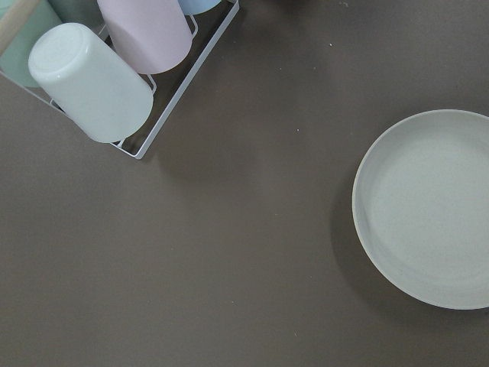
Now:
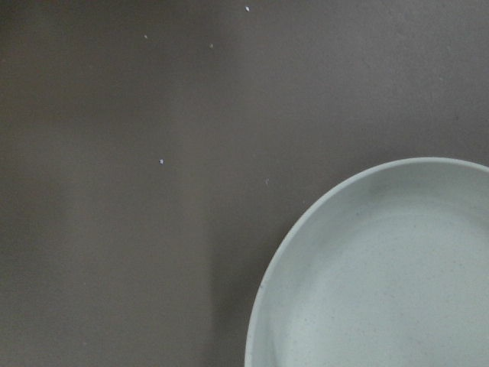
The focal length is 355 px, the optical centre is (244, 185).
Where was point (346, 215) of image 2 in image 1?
[394, 144]
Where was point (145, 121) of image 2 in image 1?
[285, 112]
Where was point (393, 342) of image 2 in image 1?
[426, 204]
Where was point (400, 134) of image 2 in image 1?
[422, 99]
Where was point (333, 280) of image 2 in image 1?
[391, 177]
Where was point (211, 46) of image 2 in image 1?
[312, 69]
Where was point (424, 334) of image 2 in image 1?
[443, 199]
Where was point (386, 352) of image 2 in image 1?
[423, 209]
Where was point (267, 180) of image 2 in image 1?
[350, 133]
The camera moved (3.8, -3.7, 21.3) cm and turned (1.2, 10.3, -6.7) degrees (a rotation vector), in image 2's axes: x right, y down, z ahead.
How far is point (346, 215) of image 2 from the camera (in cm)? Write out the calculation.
Match in image 1: (394, 144)
Lens distortion: small
With the camera's turn undone = (394, 144) rotated by (-1.2, -10.3, 6.7) degrees = (326, 167)
Parallax in y = 167 − 215 = -48 px
Pixels from centre = 167 − 185 = -18 px
Depth = (focal length × move down − pixels from centre × move ahead) / parallax = (355 × (-3.7) − (-18) × 21.3) / (-48) = (-1313.5 − (-383.4)) / (-48) = -930.1 / (-48) = 19.4 cm
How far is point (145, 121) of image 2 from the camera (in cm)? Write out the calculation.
Match in image 1: (285, 112)
Lens distortion: small
With the camera's turn undone = (285, 112) rotated by (-1.2, -10.3, 6.7) degrees = (229, 122)
Parallax in x = 229 − 145 = 84 px
Pixels from centre = 229 − 244 = -15 px
Depth = (focal length × move right − pixels from centre × move ahead) / parallax = (355 × 3.8 − (-15) × 21.3) / 84 = (1349 − (-319.5)) / 84 = 1668.5 / 84 = 19.9 cm
